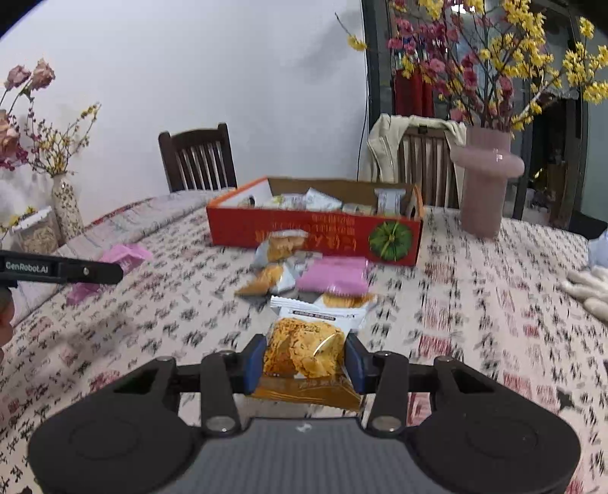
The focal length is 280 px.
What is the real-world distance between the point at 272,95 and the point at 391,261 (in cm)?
161.9

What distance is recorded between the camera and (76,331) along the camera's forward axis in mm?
259

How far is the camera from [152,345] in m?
0.247

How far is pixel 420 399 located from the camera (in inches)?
7.14

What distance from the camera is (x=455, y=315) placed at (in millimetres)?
263

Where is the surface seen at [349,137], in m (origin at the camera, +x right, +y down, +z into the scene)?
(0.285, -0.885, 1.673)

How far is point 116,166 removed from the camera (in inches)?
28.27

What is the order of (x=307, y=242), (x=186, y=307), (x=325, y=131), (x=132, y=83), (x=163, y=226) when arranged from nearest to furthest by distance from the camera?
(x=186, y=307) < (x=307, y=242) < (x=163, y=226) < (x=132, y=83) < (x=325, y=131)

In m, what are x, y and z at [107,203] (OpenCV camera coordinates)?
(-0.629, -0.226, 0.720)

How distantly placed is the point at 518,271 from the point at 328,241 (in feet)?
0.943

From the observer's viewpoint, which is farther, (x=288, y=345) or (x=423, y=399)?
(x=423, y=399)

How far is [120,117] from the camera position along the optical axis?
0.674 m

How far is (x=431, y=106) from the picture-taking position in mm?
1093

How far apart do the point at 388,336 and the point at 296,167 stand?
1768 mm

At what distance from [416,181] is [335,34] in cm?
120.4

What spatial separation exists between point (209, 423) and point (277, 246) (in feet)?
0.921

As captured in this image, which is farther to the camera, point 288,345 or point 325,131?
point 325,131

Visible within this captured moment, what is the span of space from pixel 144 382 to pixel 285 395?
6.2 centimetres

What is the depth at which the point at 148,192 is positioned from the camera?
0.875 m

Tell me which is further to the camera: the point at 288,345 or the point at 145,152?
the point at 145,152

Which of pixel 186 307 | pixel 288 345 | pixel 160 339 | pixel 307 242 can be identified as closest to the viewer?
pixel 288 345

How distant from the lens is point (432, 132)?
1.038 meters

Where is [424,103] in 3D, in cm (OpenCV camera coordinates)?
(57.3, -82.2, 109.6)
